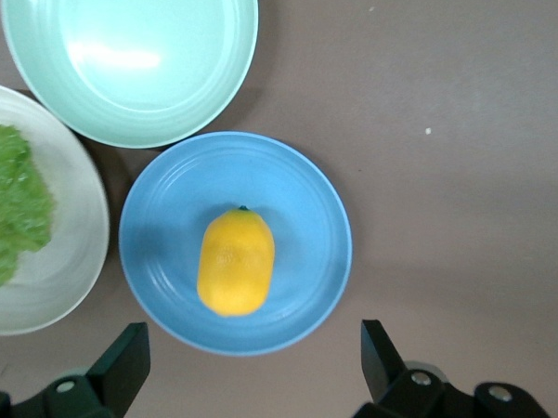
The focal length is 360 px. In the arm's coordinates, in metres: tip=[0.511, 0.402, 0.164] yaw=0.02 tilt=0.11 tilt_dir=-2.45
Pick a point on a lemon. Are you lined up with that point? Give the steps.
Lemon: pixel (238, 243)
Where the gripper would land: (279, 232)
Offset right in the image ~ -0.028 m
Offset up in the image ~ 0.006 m (as if seen from straight overhead; perspective puts the point's pixel below the landing spot)
Image right, in the arm's axes = (cos(yaw), sin(yaw)) = (cos(0.02), sin(0.02)) = (1.000, 0.020)
Image up, in the arm's axes = (-sin(yaw), cos(yaw)) = (-0.020, 1.000)
Move = offset right * image right + offset up * image up = -0.028 * (1.000, 0.020) + 0.006 * (-0.020, 1.000) = (-0.028, 0.005) m
New position = tip + move = (0.511, 0.402) + (-0.028, 0.005) = (0.483, 0.407) m
Length of the move = sqrt((-0.028)**2 + 0.005**2) = 0.028 m
Lined up (within 0.02 m)? 0.028 >= 0.02, so no
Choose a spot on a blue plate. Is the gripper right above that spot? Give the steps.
Blue plate: pixel (212, 174)
Where the gripper would land: (279, 232)
Offset right in the image ~ -0.057 m
Offset up in the image ~ 0.052 m
Image right, in the arm's axes = (cos(yaw), sin(yaw)) = (cos(0.02), sin(0.02)) = (1.000, 0.020)
Image up, in the arm's axes = (-sin(yaw), cos(yaw)) = (-0.020, 1.000)
Move = offset right * image right + offset up * image up = -0.057 * (1.000, 0.020) + 0.052 * (-0.020, 1.000) = (-0.058, 0.051) m
New position = tip + move = (0.511, 0.402) + (-0.058, 0.051) = (0.453, 0.453) m
Length of the move = sqrt((-0.058)**2 + 0.051**2) = 0.077 m
Lined up (within 0.02 m)? 0.077 >= 0.02, so no
